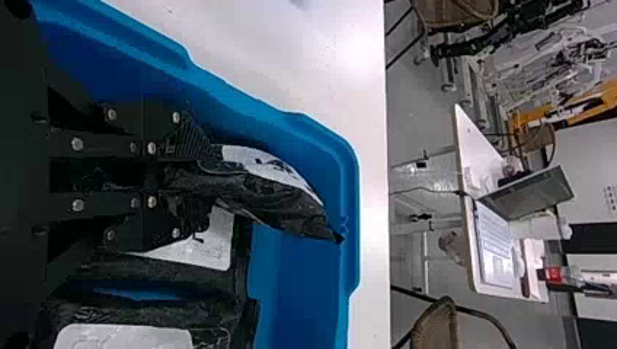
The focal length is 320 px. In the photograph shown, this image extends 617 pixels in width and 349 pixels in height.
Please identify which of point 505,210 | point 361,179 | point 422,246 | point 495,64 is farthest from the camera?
point 495,64

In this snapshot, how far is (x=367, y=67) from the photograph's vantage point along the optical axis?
484 millimetres

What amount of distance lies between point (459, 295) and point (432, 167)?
110.8 cm

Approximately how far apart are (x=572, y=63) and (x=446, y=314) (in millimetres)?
3302

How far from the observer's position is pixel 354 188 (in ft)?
0.872

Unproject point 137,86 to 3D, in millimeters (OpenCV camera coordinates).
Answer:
(-99, -49, 177)

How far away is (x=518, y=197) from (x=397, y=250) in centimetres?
109.1

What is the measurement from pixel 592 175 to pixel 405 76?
20.358 feet

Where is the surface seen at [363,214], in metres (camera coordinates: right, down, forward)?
(0.064, 0.053, 0.404)

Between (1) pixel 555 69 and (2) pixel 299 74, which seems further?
(1) pixel 555 69

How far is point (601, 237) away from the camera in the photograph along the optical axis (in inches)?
249.20

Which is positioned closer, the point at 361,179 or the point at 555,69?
the point at 361,179

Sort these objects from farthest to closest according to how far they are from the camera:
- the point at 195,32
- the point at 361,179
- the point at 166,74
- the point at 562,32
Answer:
the point at 562,32 > the point at 361,179 > the point at 195,32 > the point at 166,74

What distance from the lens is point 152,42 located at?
159mm

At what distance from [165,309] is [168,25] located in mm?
210

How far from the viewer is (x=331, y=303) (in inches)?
9.49

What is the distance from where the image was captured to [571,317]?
634.4 cm

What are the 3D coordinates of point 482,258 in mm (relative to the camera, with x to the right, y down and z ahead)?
(485, 243, 897)

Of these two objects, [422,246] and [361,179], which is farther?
[422,246]

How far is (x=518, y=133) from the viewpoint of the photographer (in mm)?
5318

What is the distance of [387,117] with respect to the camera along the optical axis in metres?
2.223

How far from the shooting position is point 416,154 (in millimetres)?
2461

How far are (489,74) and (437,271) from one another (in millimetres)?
3246
